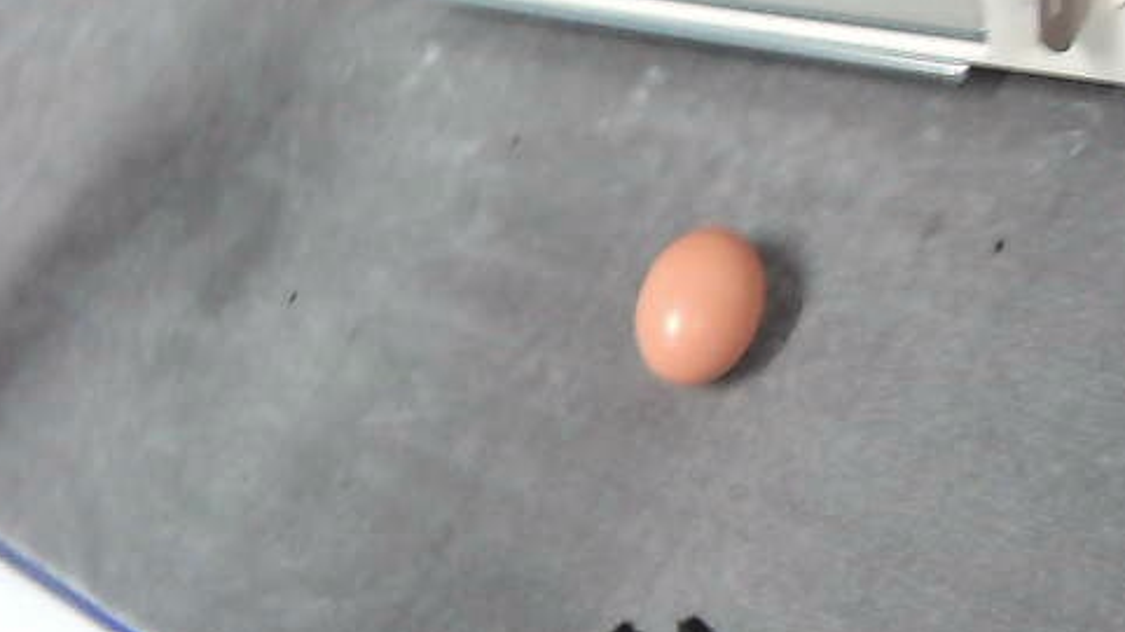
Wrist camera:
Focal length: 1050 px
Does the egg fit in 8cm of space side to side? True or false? true
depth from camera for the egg 35.5cm
